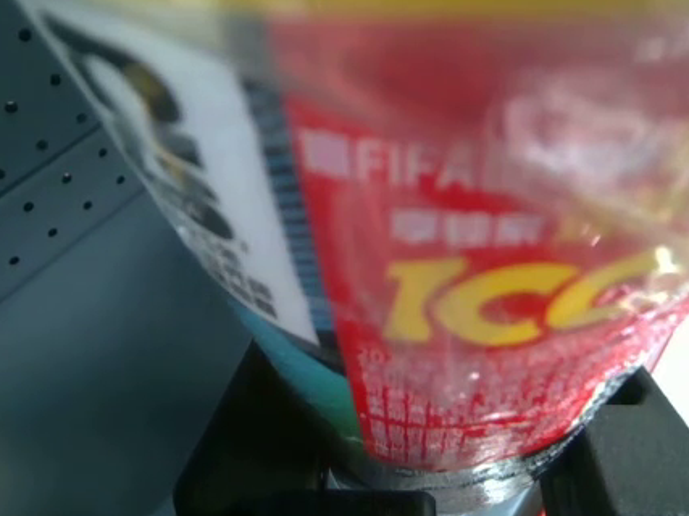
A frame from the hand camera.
> please estimate depth for the spot at 45,110
Answer in m.
Roughly 0.278 m from the viewpoint.
> From the camera's point of view, which is nearer: the spot at 146,247 or the spot at 15,24?
Should be the spot at 15,24.
> What's the 3D distance the spot at 70,250 to the spot at 150,292? Answer in m.
Around 0.060 m, point to point.
> Tell me the distance from the viewpoint to the spot at 16,268. Answer in m.
Maybe 0.300 m.
> Tell me the distance between the camera and the spot at 70,250. Answer in m.
Around 0.319 m.
